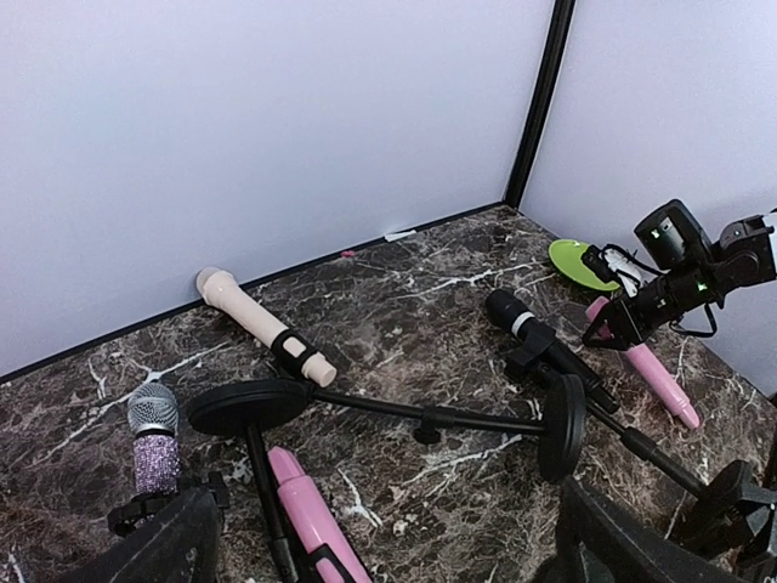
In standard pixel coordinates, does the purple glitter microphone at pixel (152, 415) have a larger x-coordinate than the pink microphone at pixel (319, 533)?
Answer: no
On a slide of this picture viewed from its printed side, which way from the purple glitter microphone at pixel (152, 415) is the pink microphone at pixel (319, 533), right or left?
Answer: right
